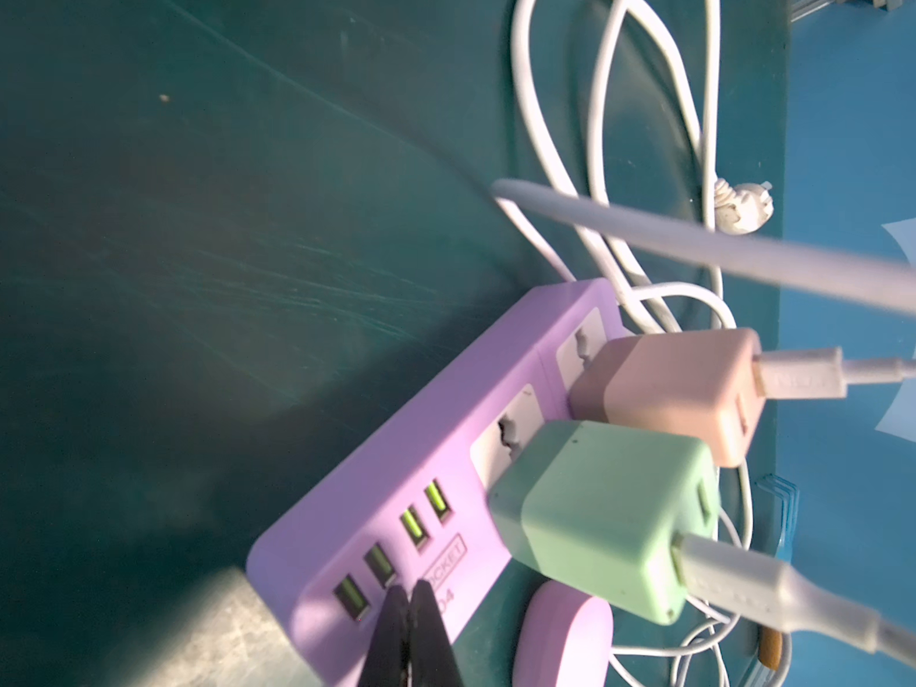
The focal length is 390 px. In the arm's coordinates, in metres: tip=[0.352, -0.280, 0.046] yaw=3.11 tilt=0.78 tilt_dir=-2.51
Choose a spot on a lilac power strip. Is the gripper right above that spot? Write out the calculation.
Lilac power strip: pixel (403, 449)
Spot straight below the gripper: (396, 580)
Gap right in the picture ≈ 0.010 m
Gap up in the picture ≈ 0.027 m
Picture right, in the arm's axes = (cos(yaw), sin(yaw)) = (cos(3.11), sin(3.11)) = (-1.000, 0.032)
Picture up, in the arm's axes = (-sin(yaw), cos(yaw)) = (-0.032, -1.000)
Move = gap right * picture right + gap up * picture up = 0.010 * (-1.000, 0.032) + 0.027 * (-0.032, -1.000) = (-0.011, -0.027) m
New position = tip + move = (0.352, -0.280) + (-0.011, -0.027) = (0.341, -0.307) m
Distance to move = sqrt((-0.011)^2 + (-0.027)^2) = 0.029 m
Lined up (within 0.02 m)? 0.029 >= 0.02, so no
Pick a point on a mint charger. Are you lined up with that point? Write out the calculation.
Mint charger: pixel (602, 514)
Spot straight below the gripper: (396, 580)
Gap right in the picture ≈ 0.040 m
Gap up in the picture ≈ 0.016 m
Picture right, in the arm's axes = (cos(yaw), sin(yaw)) = (cos(3.11), sin(3.11)) = (-1.000, 0.032)
Picture up, in the arm's axes = (-sin(yaw), cos(yaw)) = (-0.032, -1.000)
Move = gap right * picture right + gap up * picture up = 0.040 * (-1.000, 0.032) + 0.016 * (-0.032, -1.000) = (-0.041, -0.015) m
New position = tip + move = (0.352, -0.280) + (-0.041, -0.015) = (0.311, -0.295) m
Distance to move = sqrt((-0.041)^2 + (-0.015)^2) = 0.044 m
Lined up (within 0.02 m)? 0.044 >= 0.02, so no
